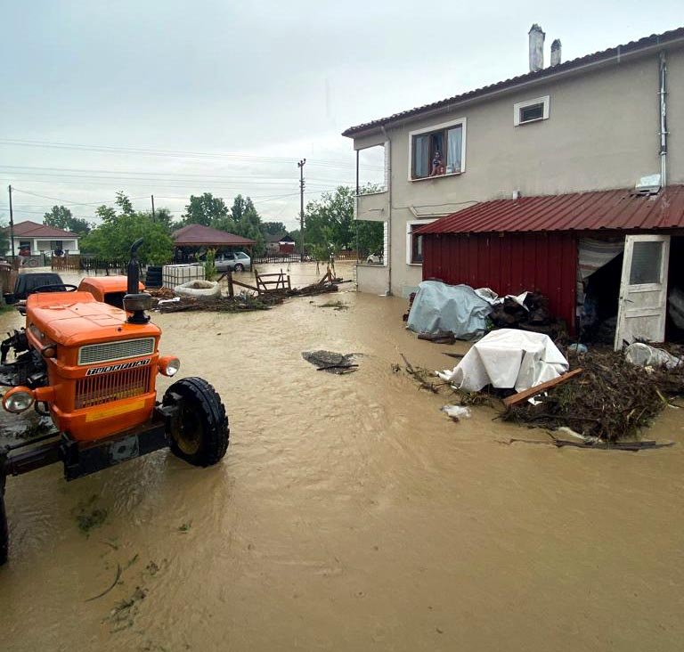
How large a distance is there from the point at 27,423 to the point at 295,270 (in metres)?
28.5

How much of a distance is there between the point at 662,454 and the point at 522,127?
9939 millimetres

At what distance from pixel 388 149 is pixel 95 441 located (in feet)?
48.0

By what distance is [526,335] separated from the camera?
6816mm

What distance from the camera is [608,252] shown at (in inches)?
358

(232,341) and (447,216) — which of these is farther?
(447,216)

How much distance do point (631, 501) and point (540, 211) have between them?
319 inches

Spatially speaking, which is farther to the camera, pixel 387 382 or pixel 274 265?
pixel 274 265

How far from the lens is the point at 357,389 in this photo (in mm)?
6898

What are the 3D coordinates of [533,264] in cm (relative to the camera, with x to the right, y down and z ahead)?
(400, -129, 1026)

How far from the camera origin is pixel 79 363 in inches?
139

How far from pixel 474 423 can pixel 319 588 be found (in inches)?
125

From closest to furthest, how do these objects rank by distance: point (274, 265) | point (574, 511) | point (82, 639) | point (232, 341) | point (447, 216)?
point (82, 639)
point (574, 511)
point (232, 341)
point (447, 216)
point (274, 265)

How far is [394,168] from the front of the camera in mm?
16031

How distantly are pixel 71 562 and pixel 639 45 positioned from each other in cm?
1264

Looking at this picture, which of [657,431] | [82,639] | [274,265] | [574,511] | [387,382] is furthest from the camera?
[274,265]

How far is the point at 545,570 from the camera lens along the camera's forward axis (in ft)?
10.3

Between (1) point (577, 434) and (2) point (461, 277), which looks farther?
(2) point (461, 277)

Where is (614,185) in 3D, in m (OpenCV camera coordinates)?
(6.00, -3.09, 10.84)

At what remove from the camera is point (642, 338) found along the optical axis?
26.7 ft

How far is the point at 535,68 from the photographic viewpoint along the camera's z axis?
46.1 feet

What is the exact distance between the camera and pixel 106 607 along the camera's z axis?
2867 millimetres

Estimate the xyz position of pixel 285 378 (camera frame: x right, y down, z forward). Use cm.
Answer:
(-86, 79, 748)
